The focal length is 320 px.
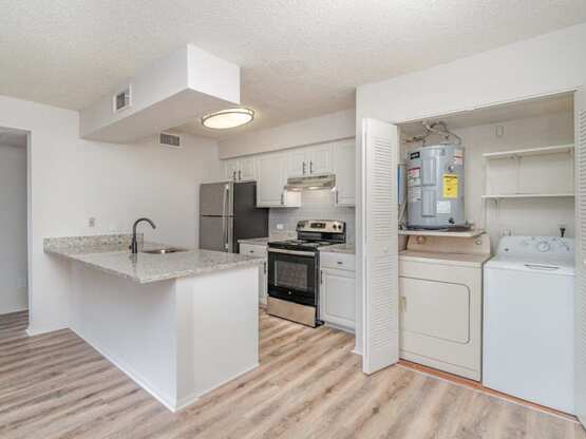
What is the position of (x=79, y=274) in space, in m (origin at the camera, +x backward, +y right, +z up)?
(-3.45, -2.18, -0.57)

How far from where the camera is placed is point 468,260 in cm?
245

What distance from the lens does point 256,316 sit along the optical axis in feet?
8.66

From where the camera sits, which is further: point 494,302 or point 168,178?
point 168,178

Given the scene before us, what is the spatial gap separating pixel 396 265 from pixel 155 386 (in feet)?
6.55

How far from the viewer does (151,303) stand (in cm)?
228

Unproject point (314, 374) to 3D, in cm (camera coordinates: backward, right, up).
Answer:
(-250, 17, -120)

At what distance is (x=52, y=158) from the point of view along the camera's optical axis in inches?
139

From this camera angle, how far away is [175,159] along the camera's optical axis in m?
4.59

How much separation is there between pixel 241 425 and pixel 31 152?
11.0ft

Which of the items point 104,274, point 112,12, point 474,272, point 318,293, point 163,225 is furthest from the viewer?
point 163,225

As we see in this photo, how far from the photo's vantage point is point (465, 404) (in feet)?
6.76

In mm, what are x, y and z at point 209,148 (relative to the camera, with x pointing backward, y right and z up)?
(-4996, -1259, 1086)

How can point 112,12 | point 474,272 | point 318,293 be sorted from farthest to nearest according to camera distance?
point 318,293
point 474,272
point 112,12

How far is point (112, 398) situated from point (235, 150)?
3.43 m

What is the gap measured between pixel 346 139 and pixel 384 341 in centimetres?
220

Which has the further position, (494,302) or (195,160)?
(195,160)

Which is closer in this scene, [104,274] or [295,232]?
[104,274]

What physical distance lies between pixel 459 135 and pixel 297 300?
7.96 ft

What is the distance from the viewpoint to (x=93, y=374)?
8.49ft

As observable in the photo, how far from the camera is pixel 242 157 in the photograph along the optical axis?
483 cm

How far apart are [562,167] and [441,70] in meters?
1.30

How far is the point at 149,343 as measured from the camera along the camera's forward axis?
232 cm
